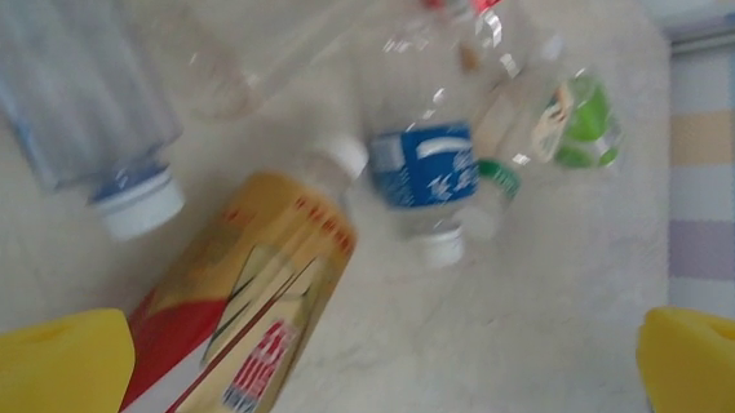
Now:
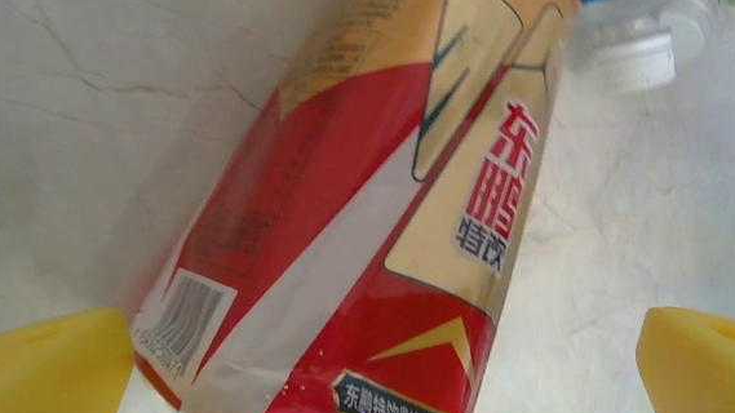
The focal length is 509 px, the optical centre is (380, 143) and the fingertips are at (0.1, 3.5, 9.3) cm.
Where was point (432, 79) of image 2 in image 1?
[226, 307]
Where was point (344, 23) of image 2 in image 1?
[193, 262]
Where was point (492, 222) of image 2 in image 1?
[249, 387]
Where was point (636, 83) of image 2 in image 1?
[436, 262]
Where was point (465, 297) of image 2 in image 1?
out of view
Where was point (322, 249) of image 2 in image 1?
[142, 404]
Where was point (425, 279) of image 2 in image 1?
out of view
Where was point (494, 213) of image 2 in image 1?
[251, 382]
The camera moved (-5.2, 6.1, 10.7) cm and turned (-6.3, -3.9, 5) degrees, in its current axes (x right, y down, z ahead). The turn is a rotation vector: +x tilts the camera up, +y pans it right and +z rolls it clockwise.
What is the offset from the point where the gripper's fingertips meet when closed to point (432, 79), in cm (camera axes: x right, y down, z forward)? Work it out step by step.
Same point in image 1: (226, 307)
Lens distortion: small
Without the rotation = (226, 307) rotated by (6.3, 3.9, -5) degrees = (279, 256)
Disparity in y = 256 - 79 = 177 px
Pixels from centre = 256 - 143 = 113 px
Depth = (focal length × move down - pixels from centre × move ahead) / disparity = (509 × 6.1 - 113 × 10.7) / 177 = (3104.9 - 1209.1) / 177 = 1895.8 / 177 = 10.7 cm
Right of the camera = (x - centre x) × depth / focal length = (432 - 380) × 10.7 / 509 = 1.1 cm
Down from the camera = (y - centre y) × depth / focal length = (79 - 143) × 10.7 / 509 = -1.3 cm
From the fingertips = (right, down, depth) - fingertips = (1.1, -1.3, 10.7) - (0.1, 3.5, 9.3) = (1.0, -4.8, 1.4) cm
Would closing now pinch that exact spot? no
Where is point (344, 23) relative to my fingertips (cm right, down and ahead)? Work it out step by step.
Same point in image 1: (193, 262)
Lens distortion: small
Without the rotation = (193, 262) rotated by (6.3, 3.9, -5) degrees = (243, 216)
Disparity in y = 216 - 23 = 193 px
Pixels from centre = 216 - 143 = 73 px
Depth = (focal length × move down - pixels from centre × move ahead) / disparity = (509 × 6.1 - 73 × 10.7) / 193 = (3104.9 - 781.1) / 193 = 2323.8 / 193 = 12.0 cm
Right of the camera = (x - centre x) × depth / focal length = (344 - 380) × 12.0 / 509 = -0.8 cm
Down from the camera = (y - centre y) × depth / focal length = (23 - 143) × 12.0 / 509 = -2.8 cm
From the fingertips = (right, down, depth) - fingertips = (-0.8, -2.8, 12.0) - (0.1, 3.5, 9.3) = (-0.9, -6.3, 2.7) cm
Would closing now pinch that exact spot? no
